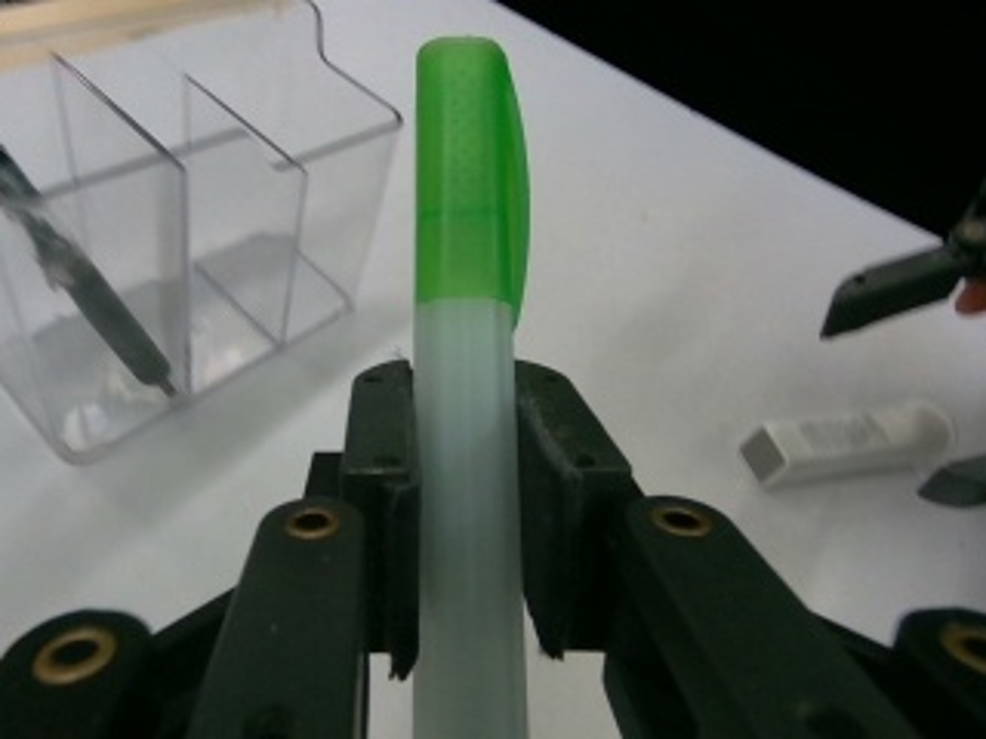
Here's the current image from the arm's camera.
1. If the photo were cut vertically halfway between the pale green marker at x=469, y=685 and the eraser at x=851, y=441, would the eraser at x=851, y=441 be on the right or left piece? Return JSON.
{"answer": "right"}
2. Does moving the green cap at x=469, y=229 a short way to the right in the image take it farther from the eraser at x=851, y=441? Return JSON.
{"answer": "no"}
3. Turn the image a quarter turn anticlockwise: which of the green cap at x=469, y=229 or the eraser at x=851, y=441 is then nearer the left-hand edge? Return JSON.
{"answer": "the green cap"}
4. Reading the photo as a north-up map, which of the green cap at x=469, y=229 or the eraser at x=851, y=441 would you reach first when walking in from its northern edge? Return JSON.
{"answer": "the green cap"}
